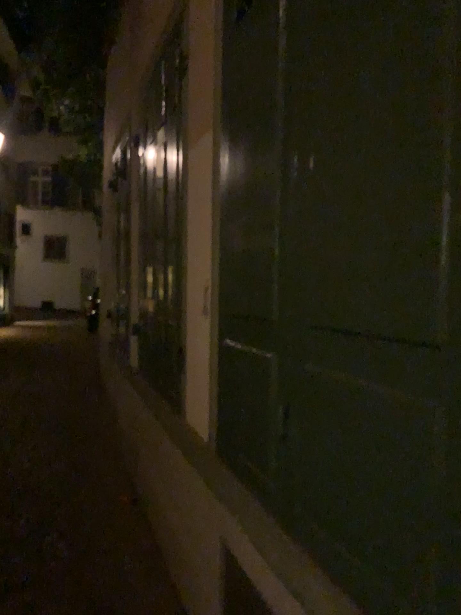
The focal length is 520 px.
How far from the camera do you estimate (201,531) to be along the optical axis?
7.35ft

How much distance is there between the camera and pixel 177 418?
2.78m

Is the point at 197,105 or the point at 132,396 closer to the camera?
the point at 197,105

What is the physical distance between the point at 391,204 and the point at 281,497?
2.96ft

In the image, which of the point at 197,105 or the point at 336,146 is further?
the point at 197,105

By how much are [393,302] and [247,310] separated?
0.81 meters

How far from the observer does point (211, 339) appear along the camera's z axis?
7.16ft

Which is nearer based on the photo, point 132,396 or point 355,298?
point 355,298

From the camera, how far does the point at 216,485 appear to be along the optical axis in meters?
2.05

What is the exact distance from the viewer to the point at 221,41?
2057 mm

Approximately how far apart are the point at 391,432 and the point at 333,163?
24.0 inches

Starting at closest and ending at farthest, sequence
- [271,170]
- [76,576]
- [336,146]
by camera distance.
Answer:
[336,146] < [271,170] < [76,576]

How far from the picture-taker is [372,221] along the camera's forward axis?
105 centimetres

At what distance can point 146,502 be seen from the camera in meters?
3.34

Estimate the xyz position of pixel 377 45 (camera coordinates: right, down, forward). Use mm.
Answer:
(298, -516, 1049)

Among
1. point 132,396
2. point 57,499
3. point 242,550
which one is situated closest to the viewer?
point 242,550

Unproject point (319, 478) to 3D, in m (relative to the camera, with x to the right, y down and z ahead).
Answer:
(0.22, 0.43, 1.25)

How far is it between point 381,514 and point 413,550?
94mm

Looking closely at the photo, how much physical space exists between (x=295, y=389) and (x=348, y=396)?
0.26m

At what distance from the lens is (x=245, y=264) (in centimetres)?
177

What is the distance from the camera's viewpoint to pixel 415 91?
36.8 inches

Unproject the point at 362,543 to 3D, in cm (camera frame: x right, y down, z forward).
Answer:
(28, 50, 108)

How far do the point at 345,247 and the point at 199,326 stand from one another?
1.25 m
